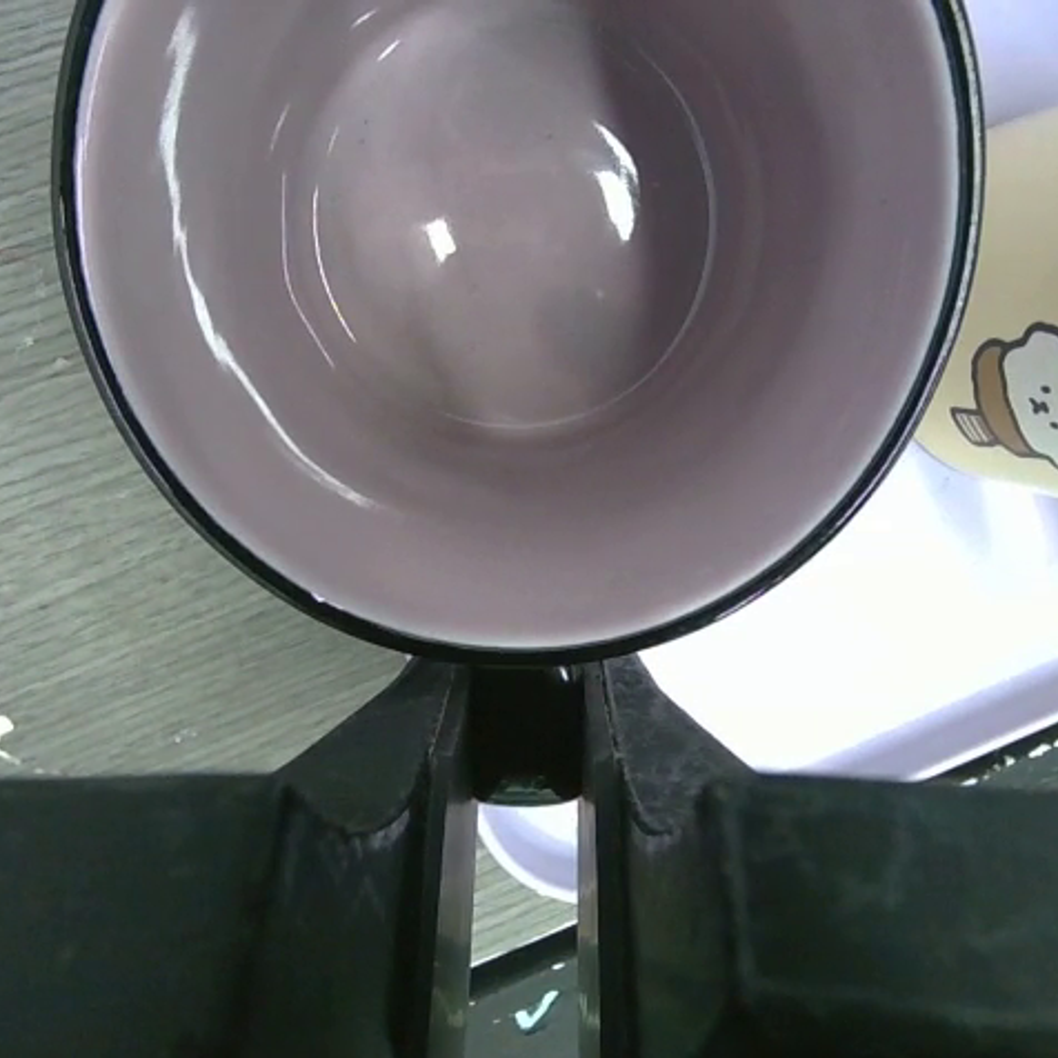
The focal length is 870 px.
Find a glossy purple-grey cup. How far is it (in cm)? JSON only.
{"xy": [521, 323], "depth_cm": 13.1}
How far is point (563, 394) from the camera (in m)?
0.132
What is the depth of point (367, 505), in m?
0.105
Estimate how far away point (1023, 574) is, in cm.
21.3
